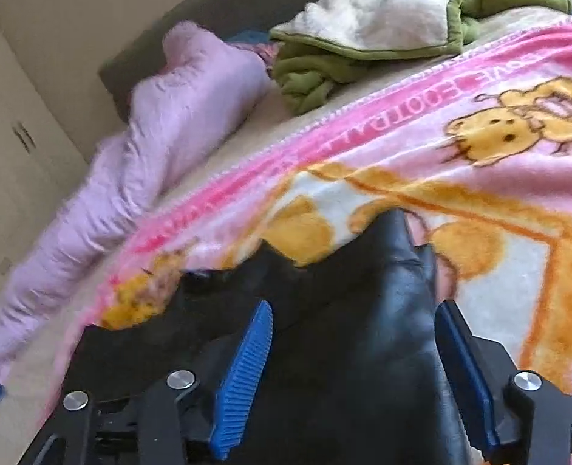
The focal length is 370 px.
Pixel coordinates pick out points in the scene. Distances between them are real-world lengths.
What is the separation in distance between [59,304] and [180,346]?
0.752 m

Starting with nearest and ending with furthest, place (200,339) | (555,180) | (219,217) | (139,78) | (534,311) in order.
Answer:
(534,311) → (555,180) → (200,339) → (219,217) → (139,78)

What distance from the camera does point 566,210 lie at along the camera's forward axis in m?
0.222

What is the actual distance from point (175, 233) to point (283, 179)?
0.239 m

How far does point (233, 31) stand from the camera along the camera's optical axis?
1752 mm

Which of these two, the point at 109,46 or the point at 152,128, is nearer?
the point at 152,128

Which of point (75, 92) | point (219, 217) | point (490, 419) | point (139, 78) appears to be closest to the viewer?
point (490, 419)

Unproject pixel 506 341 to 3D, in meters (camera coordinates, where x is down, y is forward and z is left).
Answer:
(0.069, 0.192, -0.131)

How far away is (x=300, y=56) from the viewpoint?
0.803 meters

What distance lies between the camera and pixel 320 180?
48.6cm

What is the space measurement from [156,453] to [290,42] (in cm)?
89.9

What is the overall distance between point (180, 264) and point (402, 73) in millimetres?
539

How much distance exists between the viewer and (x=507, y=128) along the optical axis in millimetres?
333

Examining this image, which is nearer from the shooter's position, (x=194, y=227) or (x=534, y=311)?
(x=534, y=311)

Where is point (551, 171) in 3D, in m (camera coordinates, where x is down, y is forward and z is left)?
(-0.049, 0.247, -0.216)

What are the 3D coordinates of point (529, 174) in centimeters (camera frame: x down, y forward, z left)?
(-4.8, 26.3, -20.3)

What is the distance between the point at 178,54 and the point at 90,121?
5.822ft

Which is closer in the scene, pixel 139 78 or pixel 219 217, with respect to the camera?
pixel 219 217

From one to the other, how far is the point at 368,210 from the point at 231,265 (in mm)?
183

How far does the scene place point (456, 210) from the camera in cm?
30.2

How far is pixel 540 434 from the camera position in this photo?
0.165 ft

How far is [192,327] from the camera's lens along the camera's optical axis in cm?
36.9

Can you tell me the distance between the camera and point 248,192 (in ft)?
1.959
